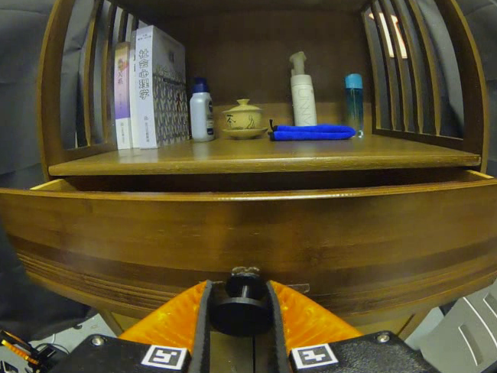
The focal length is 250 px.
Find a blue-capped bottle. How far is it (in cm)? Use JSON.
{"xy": [355, 101], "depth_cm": 42.5}
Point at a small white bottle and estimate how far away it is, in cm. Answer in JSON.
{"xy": [201, 111], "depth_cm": 42.8}
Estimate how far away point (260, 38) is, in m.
0.495
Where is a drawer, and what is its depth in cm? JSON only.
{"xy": [261, 238], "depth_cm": 14.2}
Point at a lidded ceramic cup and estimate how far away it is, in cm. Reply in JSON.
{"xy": [242, 119], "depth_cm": 43.1}
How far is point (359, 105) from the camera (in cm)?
42.6
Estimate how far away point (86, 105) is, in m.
0.334
